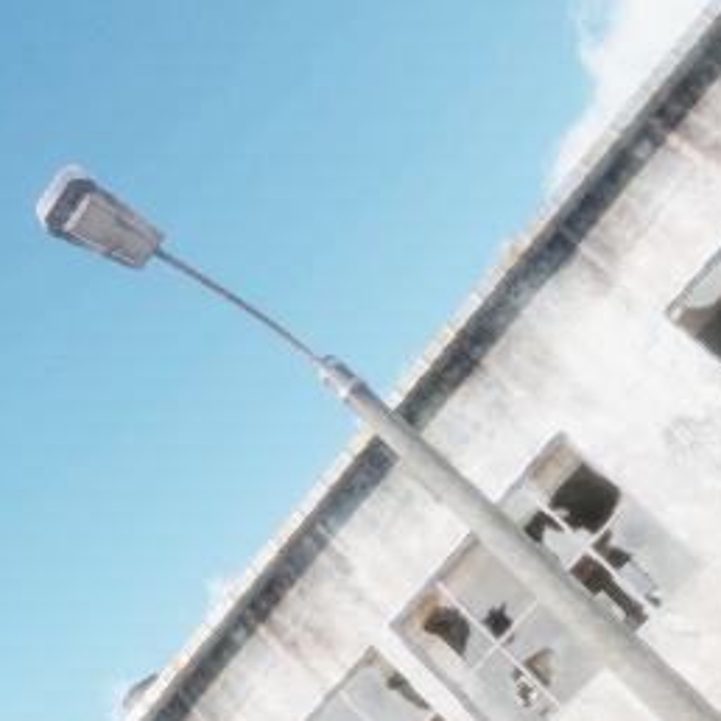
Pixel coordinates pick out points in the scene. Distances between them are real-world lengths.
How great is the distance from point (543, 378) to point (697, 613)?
3.74 m

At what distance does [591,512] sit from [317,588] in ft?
59.1

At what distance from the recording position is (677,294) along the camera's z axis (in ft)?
38.0

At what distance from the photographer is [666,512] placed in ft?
36.3

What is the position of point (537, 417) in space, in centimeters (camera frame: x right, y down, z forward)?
(247, 84, 1207)

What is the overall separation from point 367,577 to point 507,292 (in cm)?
450

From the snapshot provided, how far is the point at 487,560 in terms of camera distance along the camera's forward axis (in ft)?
48.9

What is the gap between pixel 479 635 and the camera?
2968 cm

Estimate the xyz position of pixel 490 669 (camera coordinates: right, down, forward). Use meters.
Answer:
(4.14, 9.79, 26.68)

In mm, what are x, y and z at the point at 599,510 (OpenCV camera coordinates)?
(8166, 5117, 29120)

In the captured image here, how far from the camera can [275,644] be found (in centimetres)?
1315

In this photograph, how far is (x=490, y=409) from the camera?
1239 cm

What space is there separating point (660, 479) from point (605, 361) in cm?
174

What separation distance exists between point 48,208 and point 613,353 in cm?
741

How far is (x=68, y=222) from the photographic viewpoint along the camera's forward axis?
7014 mm

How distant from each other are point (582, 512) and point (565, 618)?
2185 cm

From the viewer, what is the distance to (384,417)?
809cm

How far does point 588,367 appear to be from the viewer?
39.1 ft
